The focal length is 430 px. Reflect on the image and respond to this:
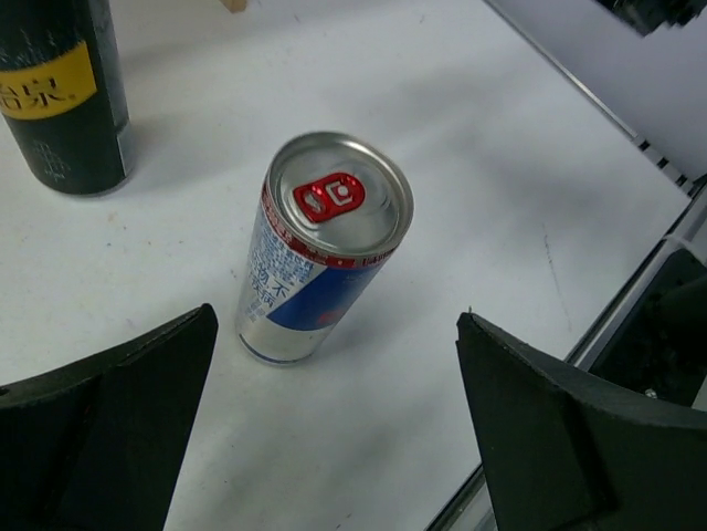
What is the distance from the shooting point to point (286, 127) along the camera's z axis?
13.14 inches

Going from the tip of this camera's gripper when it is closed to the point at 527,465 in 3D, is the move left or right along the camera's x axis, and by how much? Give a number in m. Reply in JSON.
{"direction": "right", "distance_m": 0.042}

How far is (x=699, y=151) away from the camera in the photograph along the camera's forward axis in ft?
1.700

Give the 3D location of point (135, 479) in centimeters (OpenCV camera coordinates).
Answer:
(-4.9, 4.8, 9.7)

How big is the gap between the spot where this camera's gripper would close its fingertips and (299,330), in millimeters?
49

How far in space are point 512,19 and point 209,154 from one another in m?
0.515

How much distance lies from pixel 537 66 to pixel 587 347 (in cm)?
35.1

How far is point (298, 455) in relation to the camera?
22.9 cm

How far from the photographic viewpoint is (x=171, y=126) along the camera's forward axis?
11.83 inches

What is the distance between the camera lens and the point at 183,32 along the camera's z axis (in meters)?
0.346

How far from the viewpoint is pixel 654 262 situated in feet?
1.295

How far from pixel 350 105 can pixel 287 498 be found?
29.9cm

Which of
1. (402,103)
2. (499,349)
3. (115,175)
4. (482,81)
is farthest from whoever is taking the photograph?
(482,81)

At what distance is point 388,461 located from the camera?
24.2cm

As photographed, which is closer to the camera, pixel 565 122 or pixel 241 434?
pixel 241 434

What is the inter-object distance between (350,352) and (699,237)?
40.7cm

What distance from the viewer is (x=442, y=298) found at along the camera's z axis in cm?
30.6

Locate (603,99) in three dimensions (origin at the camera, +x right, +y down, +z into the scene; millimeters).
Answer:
(332, -223, 564)

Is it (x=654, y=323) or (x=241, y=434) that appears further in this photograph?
(x=654, y=323)

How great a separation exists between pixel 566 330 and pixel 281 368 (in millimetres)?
221

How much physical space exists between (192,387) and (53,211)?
183 mm

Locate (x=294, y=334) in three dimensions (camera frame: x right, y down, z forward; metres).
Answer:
(-0.026, 0.030, 0.198)

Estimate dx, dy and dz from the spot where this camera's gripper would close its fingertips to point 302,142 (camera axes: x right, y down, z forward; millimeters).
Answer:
(-11, -62, 2)

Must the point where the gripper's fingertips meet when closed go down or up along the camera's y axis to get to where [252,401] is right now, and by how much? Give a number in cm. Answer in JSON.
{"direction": "down", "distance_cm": 5.4}

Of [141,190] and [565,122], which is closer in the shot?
[141,190]

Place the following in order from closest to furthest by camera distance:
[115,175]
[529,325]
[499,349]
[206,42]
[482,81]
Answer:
[499,349] → [115,175] → [529,325] → [206,42] → [482,81]

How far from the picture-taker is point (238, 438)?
223mm
